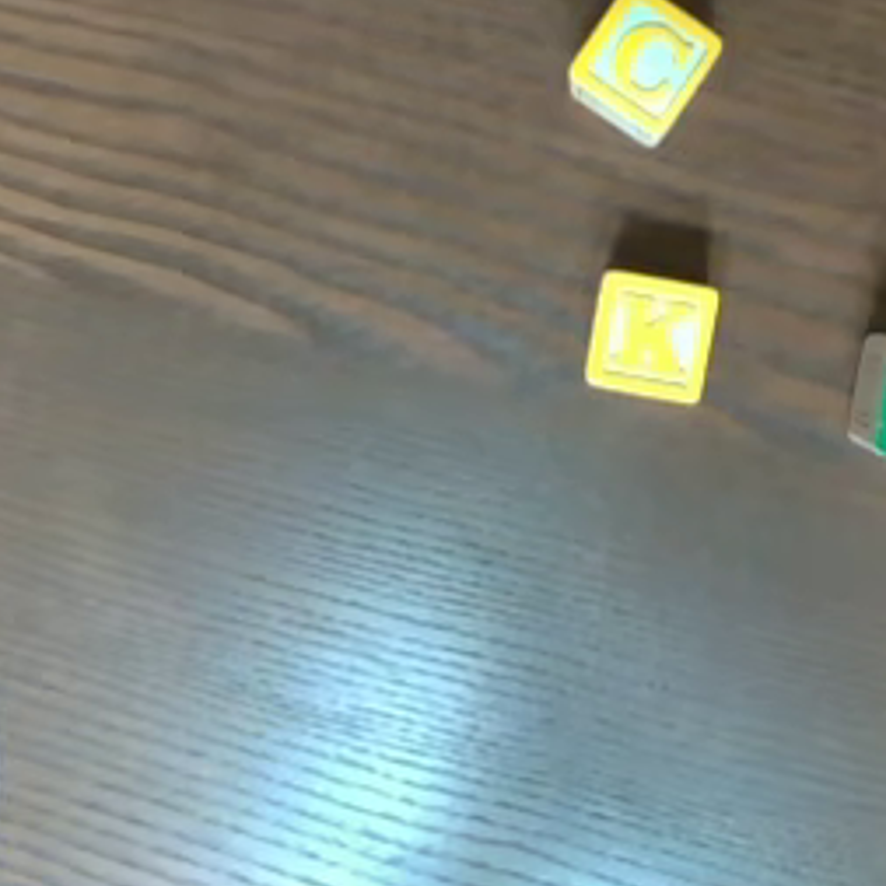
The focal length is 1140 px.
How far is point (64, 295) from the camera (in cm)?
33.1
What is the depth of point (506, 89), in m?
0.32
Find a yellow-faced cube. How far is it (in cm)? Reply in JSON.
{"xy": [646, 61], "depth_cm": 29.1}
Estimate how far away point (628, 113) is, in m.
0.29
